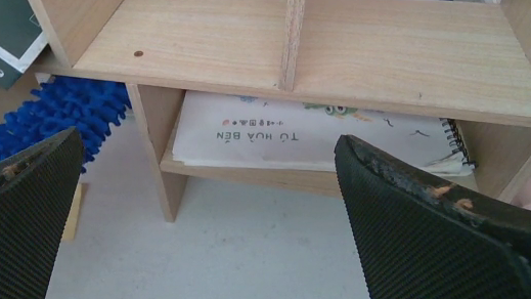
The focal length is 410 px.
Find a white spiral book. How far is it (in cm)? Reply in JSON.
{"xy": [224, 130], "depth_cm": 43.3}
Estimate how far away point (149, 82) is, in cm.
34.0
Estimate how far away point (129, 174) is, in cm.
56.6
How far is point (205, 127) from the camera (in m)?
0.439
